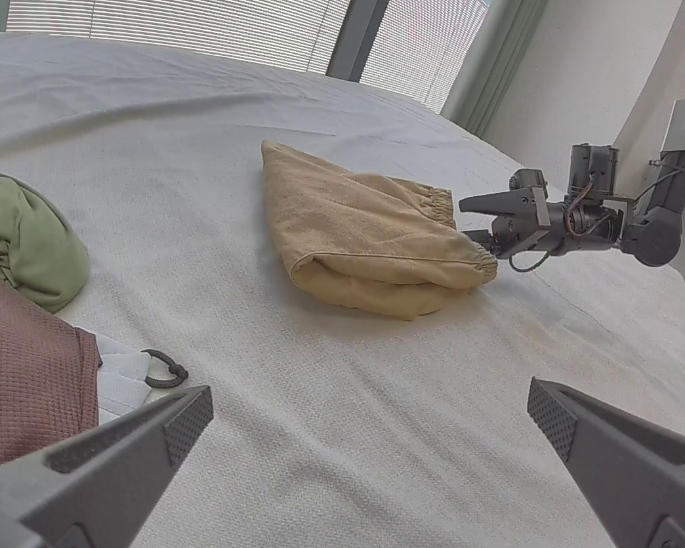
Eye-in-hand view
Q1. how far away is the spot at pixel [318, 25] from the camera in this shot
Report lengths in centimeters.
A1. 119.3cm

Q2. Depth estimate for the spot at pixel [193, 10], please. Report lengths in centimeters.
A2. 88.8cm

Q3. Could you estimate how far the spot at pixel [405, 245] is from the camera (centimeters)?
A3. 30.1cm

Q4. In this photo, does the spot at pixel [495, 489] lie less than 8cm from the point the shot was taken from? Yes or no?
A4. no

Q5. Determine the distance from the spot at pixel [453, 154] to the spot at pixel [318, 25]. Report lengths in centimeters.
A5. 89.6cm

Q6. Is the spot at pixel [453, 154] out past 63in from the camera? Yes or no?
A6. no

